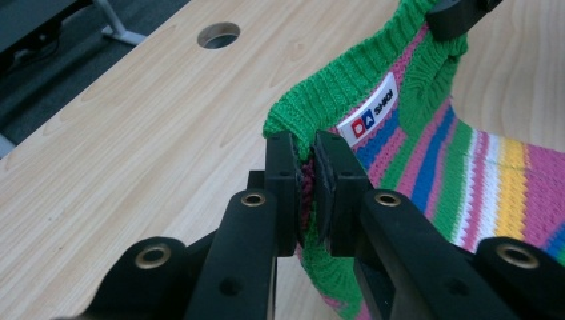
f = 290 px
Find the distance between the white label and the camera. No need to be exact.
13 centimetres.
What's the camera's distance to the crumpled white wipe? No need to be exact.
I'd need a view that shows the crumpled white wipe, and this one doesn't.
